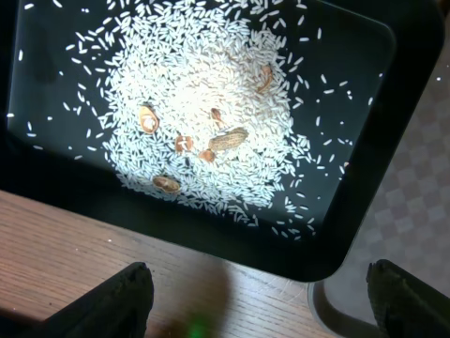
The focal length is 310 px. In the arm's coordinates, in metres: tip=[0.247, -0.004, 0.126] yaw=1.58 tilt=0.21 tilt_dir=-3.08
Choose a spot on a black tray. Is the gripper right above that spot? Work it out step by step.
Black tray: pixel (382, 33)
Going straight down, the gripper lands at: (257, 171)
Offset right in the picture ≈ 0.080 m
Offset up in the picture ≈ 0.095 m
Picture right, in the arm's axes = (cos(yaw), sin(yaw)) = (cos(1.58), sin(1.58)) = (-0.009, 1.000)
Picture up, in the arm's axes = (-sin(yaw), cos(yaw)) = (-1.000, -0.009)
Move = offset right · picture right + offset up · picture up = 0.080 · (-0.009, 1.000) + 0.095 · (-1.000, -0.009) = (-0.096, 0.079) m
Target = tip + move = (0.247, -0.004) + (-0.096, 0.079) = (0.151, 0.075) m
Length of the move = √((-0.096)² + 0.079²) = 0.124 m
Lined up (within 0.02 m)? 0.124 ≥ 0.02, so no
